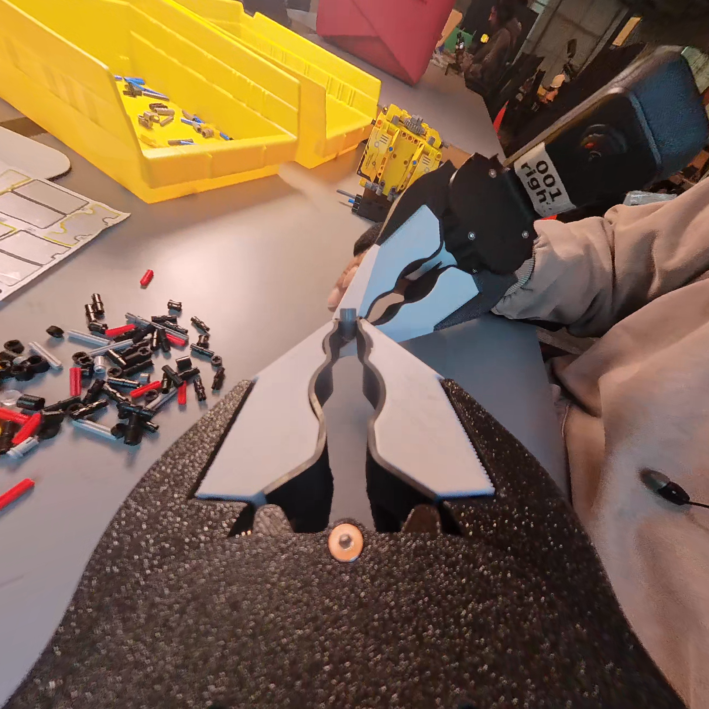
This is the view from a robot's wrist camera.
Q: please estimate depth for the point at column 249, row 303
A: 10.0 inches
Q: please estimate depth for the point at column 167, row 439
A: 6.8 inches
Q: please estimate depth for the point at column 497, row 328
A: 14.0 inches
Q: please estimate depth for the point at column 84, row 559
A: 5.3 inches
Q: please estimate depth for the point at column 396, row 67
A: 31.8 inches
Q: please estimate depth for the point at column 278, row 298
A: 10.6 inches
